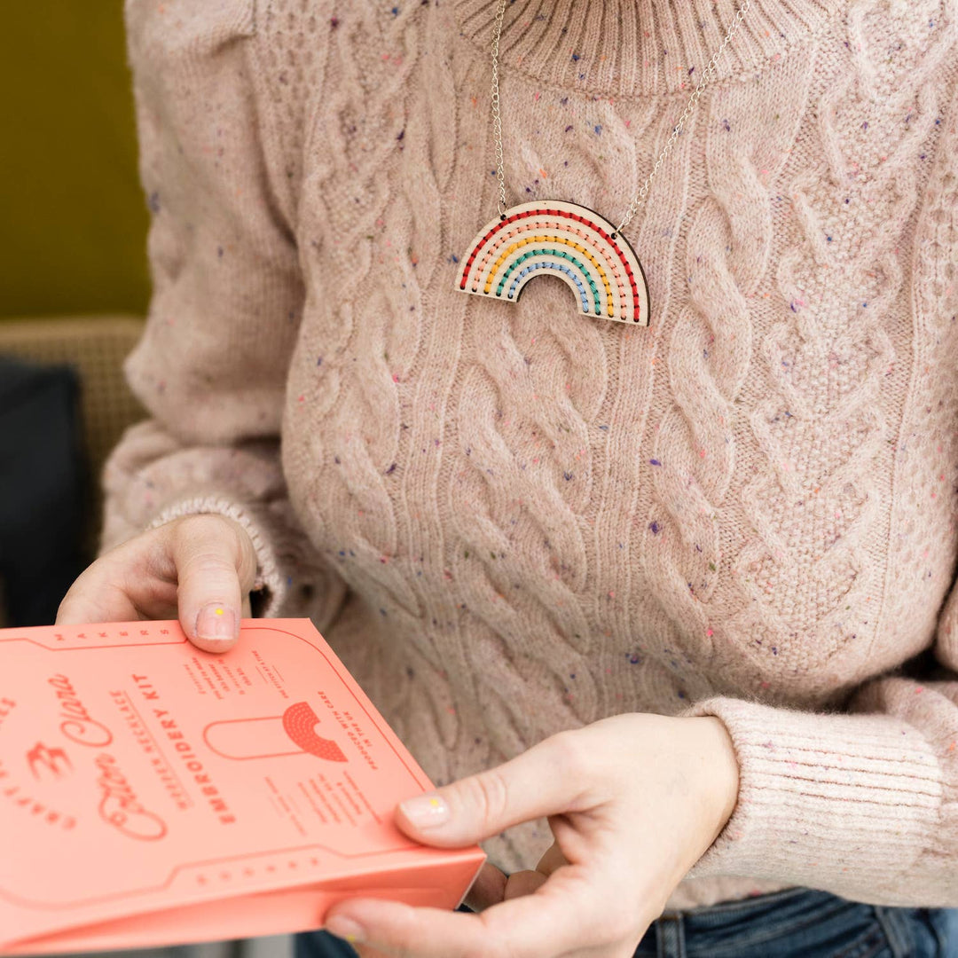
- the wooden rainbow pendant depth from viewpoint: 19 inches.
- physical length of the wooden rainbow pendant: 2 inches.
